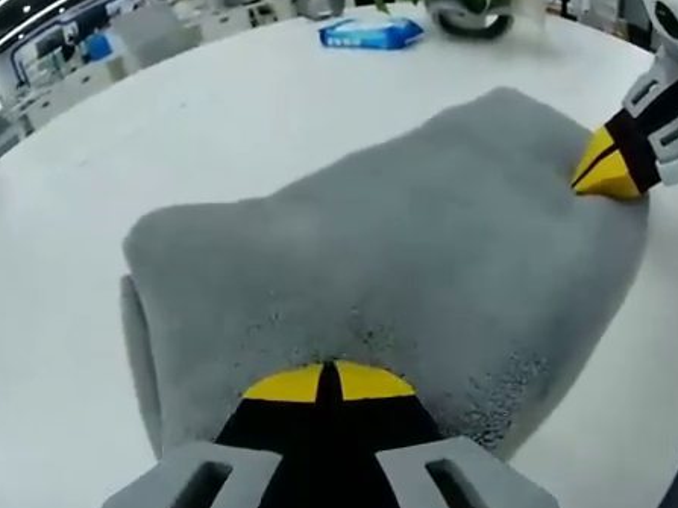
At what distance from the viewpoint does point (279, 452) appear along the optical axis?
0.064 m

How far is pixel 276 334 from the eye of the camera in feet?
0.430

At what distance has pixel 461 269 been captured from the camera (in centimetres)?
14.2

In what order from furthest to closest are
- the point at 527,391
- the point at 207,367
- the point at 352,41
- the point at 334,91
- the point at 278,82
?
the point at 352,41
the point at 278,82
the point at 334,91
the point at 207,367
the point at 527,391

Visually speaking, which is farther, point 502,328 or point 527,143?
point 527,143

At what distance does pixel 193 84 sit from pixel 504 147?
48.8 cm

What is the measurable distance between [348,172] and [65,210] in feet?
0.967

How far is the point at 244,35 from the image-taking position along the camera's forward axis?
0.730 metres

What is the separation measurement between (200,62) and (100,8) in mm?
4819

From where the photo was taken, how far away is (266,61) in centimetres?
46.6

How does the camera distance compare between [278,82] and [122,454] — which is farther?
[278,82]

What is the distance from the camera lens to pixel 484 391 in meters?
0.104

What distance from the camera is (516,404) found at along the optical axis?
0.100 meters

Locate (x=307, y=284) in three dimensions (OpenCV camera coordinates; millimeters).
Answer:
(-14, 14, 144)

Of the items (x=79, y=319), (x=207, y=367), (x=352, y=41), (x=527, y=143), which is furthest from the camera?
(x=352, y=41)

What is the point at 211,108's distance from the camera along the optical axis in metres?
0.344

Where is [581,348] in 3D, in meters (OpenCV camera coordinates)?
(0.108, 0.044, 0.109)

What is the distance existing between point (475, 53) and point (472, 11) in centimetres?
10.7

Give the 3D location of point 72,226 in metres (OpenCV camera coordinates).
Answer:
(-0.247, -0.020, 0.223)

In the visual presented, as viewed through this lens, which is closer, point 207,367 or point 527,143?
point 207,367

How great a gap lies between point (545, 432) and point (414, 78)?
1.214ft

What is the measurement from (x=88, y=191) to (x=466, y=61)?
0.513m

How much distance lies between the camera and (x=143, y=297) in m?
0.141
